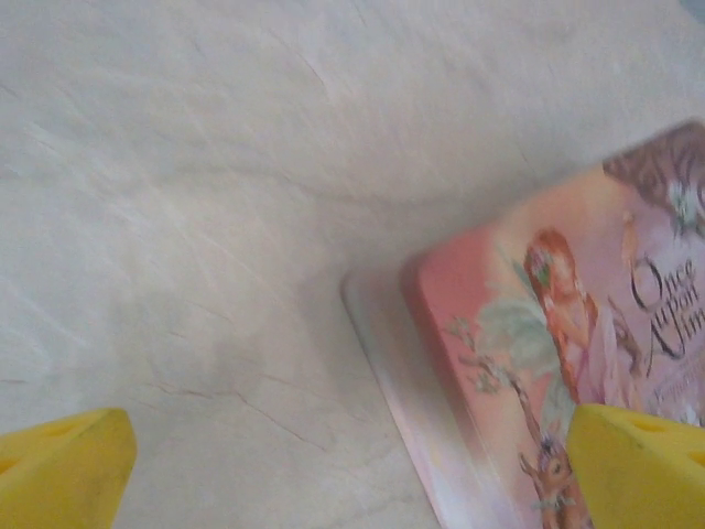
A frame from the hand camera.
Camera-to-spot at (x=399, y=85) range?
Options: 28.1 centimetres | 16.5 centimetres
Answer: 28.1 centimetres
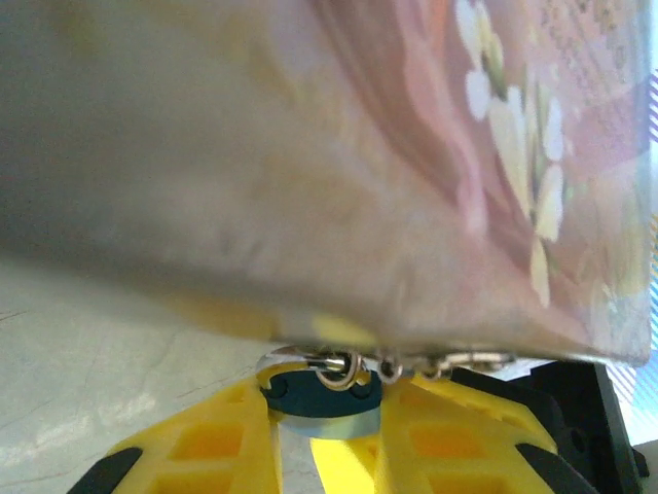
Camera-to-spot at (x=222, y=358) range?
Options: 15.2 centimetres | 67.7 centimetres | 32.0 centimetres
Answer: 15.2 centimetres
